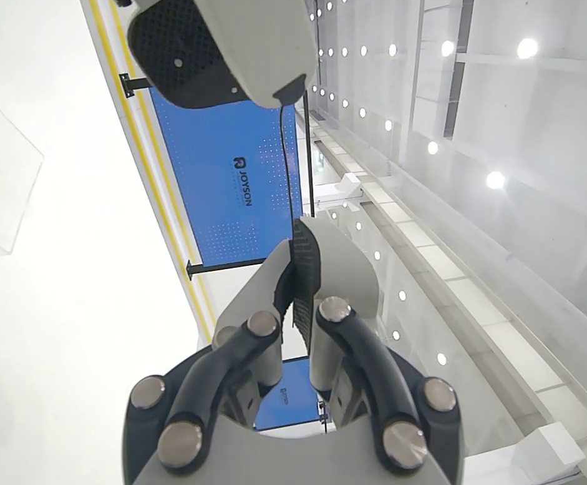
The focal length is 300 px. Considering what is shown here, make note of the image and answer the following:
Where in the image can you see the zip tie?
[286,164]

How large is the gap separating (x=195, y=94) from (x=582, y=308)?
4535mm

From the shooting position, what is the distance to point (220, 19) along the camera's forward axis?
0.06 m

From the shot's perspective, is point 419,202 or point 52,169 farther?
point 419,202

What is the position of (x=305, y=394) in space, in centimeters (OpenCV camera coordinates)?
(12.4, 178.8, 365.7)

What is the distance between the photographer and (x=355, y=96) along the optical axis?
638.9 cm

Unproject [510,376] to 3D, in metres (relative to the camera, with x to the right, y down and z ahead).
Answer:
(2.909, 1.825, 3.996)

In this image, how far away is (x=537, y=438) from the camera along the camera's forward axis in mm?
3472

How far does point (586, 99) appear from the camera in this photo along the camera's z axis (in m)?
2.64

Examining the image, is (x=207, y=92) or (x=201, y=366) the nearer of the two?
(x=201, y=366)

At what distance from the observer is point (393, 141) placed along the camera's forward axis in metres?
5.63

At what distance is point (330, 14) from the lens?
632.4cm

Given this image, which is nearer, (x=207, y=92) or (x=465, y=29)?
(x=207, y=92)

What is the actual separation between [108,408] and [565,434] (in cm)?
495.8

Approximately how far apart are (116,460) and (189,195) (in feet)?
6.62

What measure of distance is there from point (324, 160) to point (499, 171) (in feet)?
12.47

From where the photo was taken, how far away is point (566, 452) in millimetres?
3277

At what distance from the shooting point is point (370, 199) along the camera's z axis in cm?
588.2
